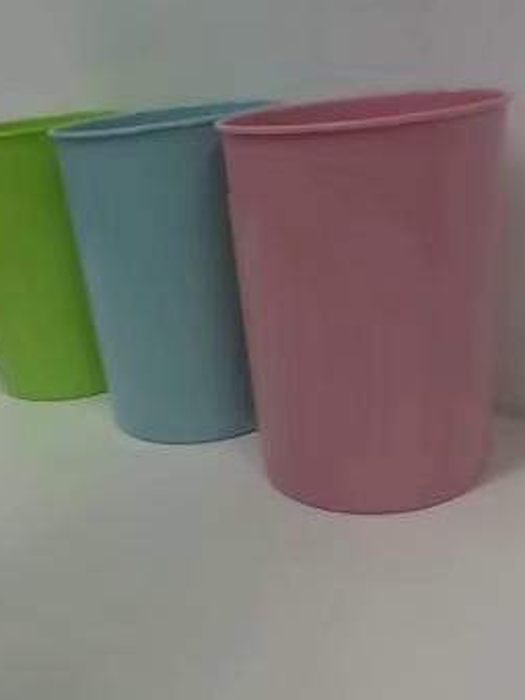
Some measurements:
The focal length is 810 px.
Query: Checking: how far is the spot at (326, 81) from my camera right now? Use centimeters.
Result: 61.3 centimetres
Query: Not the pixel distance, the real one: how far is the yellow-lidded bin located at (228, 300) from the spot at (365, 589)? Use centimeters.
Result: yellow-lidded bin not visible
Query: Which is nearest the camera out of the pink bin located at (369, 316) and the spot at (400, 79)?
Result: the pink bin located at (369, 316)
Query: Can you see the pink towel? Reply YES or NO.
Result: NO
